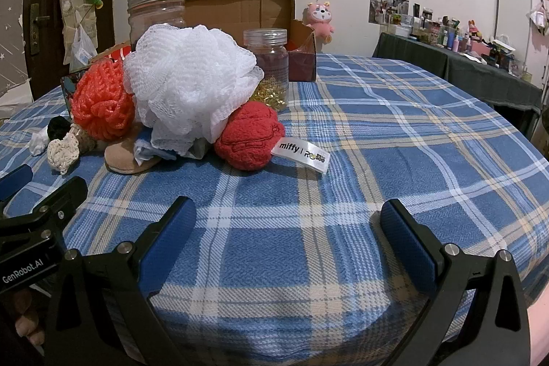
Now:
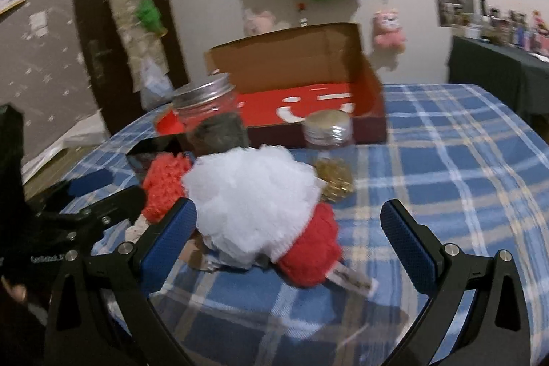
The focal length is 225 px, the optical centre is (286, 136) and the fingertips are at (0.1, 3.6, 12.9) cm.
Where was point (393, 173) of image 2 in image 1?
[323, 97]
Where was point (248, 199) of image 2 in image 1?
[195, 58]
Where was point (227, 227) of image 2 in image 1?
[170, 81]
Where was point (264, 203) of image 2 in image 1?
[211, 63]
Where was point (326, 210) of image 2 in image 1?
[263, 103]
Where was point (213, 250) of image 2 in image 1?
[147, 126]
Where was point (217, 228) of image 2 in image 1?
[159, 84]
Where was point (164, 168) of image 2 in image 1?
[103, 67]
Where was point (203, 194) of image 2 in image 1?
[150, 54]
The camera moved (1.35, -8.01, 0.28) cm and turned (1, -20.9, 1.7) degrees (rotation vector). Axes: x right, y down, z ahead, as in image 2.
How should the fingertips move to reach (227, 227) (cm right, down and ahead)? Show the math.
Match in image 1: (170, 81)
Lens distortion: too large to triangulate
Depth by eye ≈ 12.1 cm
Right of the camera ≈ -3.5 cm
Down from the camera ≈ 5.3 cm
From the fingertips = (right, down, depth) - fingertips = (-3.5, 5.3, 12.1) - (0.1, 3.6, 12.9) = (-3.6, 1.7, -0.8) cm
Is that point where the fingertips would close? maybe
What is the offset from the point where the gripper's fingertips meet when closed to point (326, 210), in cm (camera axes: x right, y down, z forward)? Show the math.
Match in image 1: (263, 103)
Lens distortion: small
Corrected for the turn = (263, 103) rotated by (-1, 20.9, -1.7) degrees = (346, 106)
Shift in y = 106 - 210 = -104 px
Pixels from centre = 106 - 136 = -30 px
Depth = (focal length * move down - pixels from centre * move ahead) / shift = (225 * (-8.01) - (-30) * 0.28) / (-104) = (-1802.25 - (-8.4)) / (-104) = -1793.85 / (-104) = 17.2 cm
Right of the camera ≈ 3.2 cm
Down from the camera ≈ 5.9 cm
From the fingertips = (right, down, depth) - fingertips = (3.2, 5.9, 17.2) - (0.1, 3.6, 12.9) = (3.1, 2.3, 4.3) cm
Is that point where the fingertips would close? no
